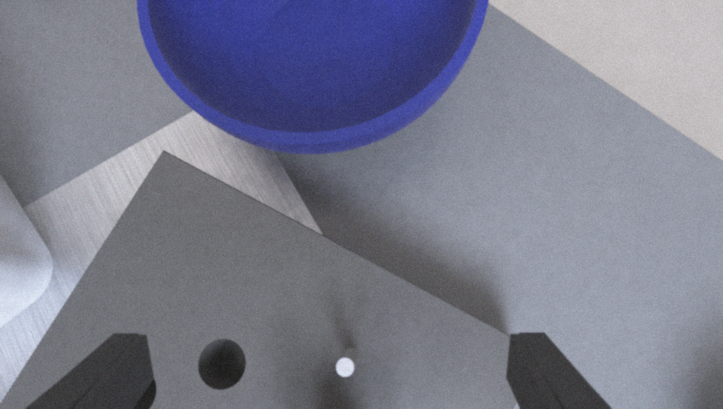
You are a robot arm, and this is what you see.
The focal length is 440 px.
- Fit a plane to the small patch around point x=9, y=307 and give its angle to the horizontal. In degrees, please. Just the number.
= 90
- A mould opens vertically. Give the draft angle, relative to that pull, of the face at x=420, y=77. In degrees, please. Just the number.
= 45
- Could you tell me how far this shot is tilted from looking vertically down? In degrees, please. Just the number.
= 12
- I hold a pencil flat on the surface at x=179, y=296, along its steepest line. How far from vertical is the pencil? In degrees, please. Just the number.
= 90
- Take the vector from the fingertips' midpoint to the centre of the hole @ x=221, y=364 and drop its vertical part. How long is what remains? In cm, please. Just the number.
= 5
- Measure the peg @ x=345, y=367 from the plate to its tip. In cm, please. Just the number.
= 3
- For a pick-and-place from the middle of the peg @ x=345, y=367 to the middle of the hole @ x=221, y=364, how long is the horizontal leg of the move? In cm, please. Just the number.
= 5
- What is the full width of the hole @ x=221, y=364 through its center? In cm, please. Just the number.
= 2
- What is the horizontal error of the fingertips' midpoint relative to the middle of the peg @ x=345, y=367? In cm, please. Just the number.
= 1
